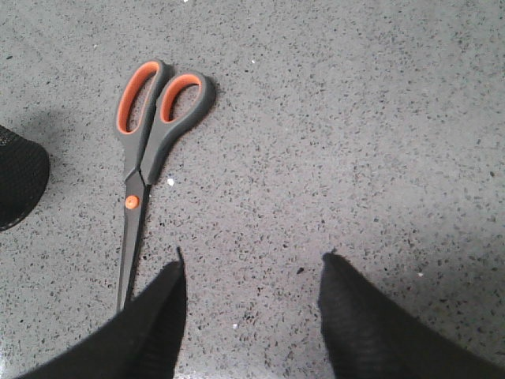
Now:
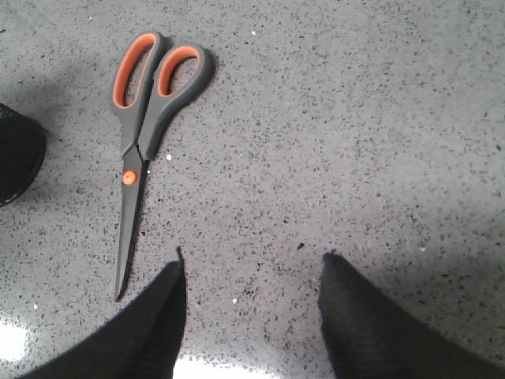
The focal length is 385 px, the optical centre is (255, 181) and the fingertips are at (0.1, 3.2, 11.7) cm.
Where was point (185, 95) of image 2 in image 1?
[186, 121]
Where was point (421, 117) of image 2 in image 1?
[417, 143]
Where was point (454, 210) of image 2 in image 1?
[450, 235]
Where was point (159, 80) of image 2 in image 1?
[162, 106]
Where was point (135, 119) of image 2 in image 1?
[138, 144]
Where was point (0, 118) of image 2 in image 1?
[6, 144]
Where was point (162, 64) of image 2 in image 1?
[164, 91]
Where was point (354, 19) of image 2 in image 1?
[350, 48]
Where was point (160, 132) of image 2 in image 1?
[162, 158]
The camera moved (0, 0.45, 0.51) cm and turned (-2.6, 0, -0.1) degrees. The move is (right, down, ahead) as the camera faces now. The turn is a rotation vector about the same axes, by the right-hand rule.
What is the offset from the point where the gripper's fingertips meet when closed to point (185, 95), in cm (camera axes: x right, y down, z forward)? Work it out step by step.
Same point in image 1: (186, 121)
Lens distortion: small
Corrected for the turn = (186, 121) rotated by (2.6, 0, 0.1) degrees = (186, 103)
Parallax in y = 103 - 95 = 8 px, too small to triangulate
Estimated depth ~ 27.5 cm
Right of the camera = (x - centre x) * depth / focal length = (185 - 255) * 27.5 / 385 = -5.0 cm
Down from the camera = (y - centre y) * depth / focal length = (95 - 181) * 27.5 / 385 = -6.1 cm
Offset = (right, down, depth) - fingertips = (-5.0, -6.1, 27.5) - (0.1, 3.2, 11.7) = (-5.1, -9.3, 15.8) cm
Is that point where the fingertips would close? no
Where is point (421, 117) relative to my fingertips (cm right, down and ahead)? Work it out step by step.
Same point in image 1: (417, 143)
Lens distortion: small
Corrected for the turn = (417, 143) rotated by (2.6, 0, 0.1) degrees = (418, 126)
Parallax in y = 126 - 117 = 9 px, too small to triangulate
Estimated depth ~ 22.9 cm
Right of the camera = (x - centre x) * depth / focal length = (421 - 255) * 22.9 / 385 = 9.9 cm
Down from the camera = (y - centre y) * depth / focal length = (117 - 181) * 22.9 / 385 = -3.8 cm
Offset = (right, down, depth) - fingertips = (9.9, -3.8, 22.9) - (0.1, 3.2, 11.7) = (9.8, -7.0, 11.2) cm
Is that point where the fingertips would close? no
